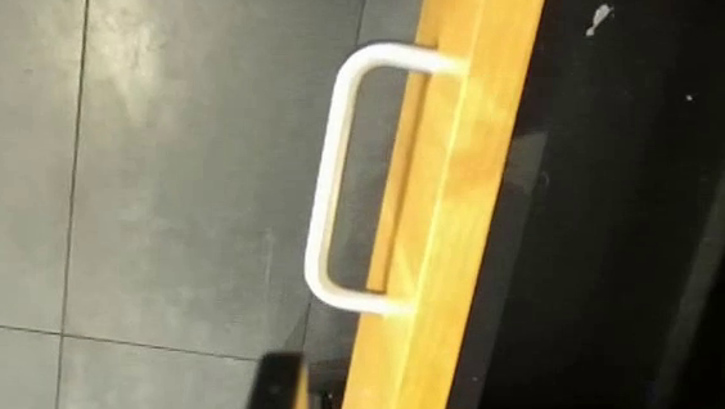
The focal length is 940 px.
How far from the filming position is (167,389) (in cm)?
121.4

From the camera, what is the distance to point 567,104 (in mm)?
353

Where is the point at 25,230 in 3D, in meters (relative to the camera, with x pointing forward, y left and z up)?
(1.141, 0.403, -0.033)

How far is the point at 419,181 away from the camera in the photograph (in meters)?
0.32

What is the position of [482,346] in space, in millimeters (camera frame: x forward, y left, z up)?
(320, -41, -49)

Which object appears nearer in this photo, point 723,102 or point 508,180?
point 508,180

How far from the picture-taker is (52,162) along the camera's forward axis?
1.12 m

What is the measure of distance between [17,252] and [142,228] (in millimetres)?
152

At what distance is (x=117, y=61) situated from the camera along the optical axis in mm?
1091

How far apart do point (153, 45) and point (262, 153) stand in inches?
6.71

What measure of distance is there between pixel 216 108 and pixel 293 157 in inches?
4.12

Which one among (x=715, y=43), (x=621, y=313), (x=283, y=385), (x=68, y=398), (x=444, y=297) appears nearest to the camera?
(x=283, y=385)

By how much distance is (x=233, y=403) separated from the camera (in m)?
1.23

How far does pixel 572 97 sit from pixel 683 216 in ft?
0.24

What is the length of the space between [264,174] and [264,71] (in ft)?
0.40

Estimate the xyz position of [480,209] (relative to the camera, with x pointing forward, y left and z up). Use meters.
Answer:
(0.291, -0.036, -0.002)

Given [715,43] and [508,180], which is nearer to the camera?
[508,180]

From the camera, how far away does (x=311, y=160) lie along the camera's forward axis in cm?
113.1

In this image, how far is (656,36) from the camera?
1.159ft

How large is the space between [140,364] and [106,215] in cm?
20.1

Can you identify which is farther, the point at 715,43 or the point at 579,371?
the point at 579,371

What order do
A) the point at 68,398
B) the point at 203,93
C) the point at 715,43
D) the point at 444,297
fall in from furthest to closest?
the point at 68,398 > the point at 203,93 > the point at 715,43 > the point at 444,297

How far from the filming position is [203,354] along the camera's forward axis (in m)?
1.20
